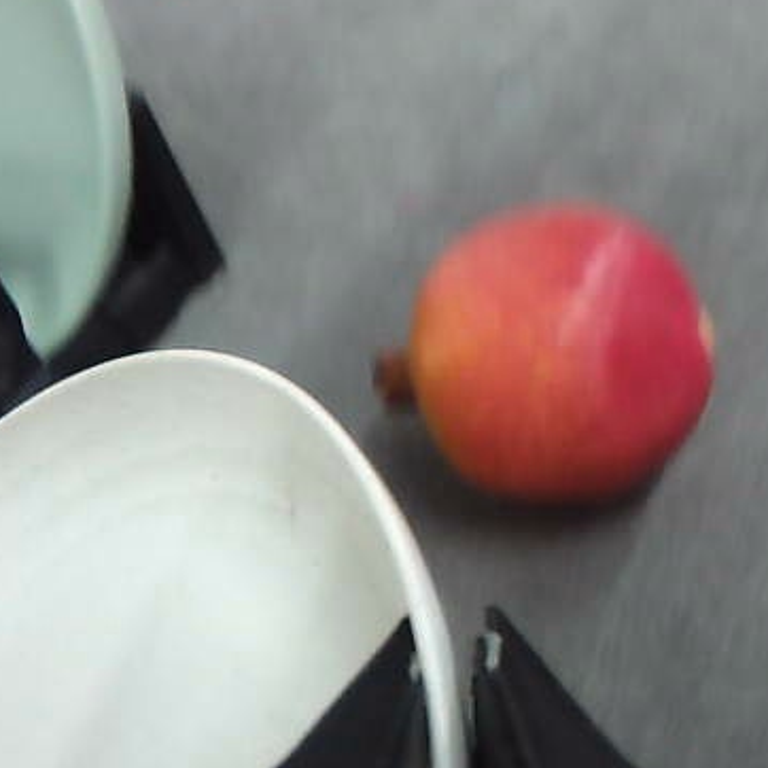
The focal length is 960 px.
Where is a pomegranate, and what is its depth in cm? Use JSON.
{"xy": [556, 365], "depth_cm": 22.3}
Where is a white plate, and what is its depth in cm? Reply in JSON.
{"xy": [102, 624], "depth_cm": 18.4}
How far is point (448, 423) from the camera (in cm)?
23.8
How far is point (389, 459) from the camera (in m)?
0.30
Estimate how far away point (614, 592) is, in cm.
25.2
